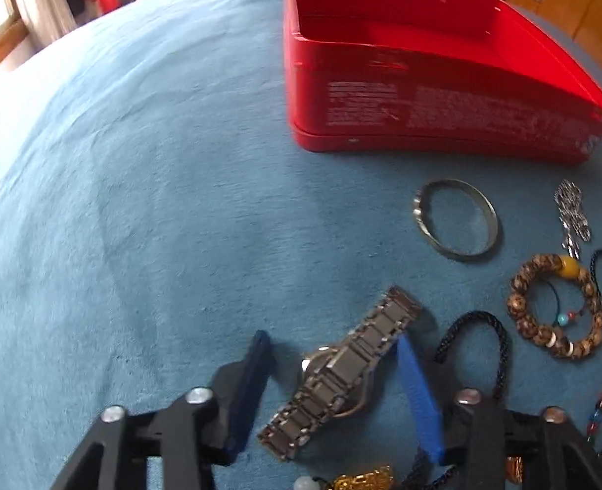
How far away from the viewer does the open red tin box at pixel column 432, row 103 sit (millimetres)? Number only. 135
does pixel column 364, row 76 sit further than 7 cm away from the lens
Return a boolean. True
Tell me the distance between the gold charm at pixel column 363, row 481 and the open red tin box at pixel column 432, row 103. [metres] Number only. 0.180
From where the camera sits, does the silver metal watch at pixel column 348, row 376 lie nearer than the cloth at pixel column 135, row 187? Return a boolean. True
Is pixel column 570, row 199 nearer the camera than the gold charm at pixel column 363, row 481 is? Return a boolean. False
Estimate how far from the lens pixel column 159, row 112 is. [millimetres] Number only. 191
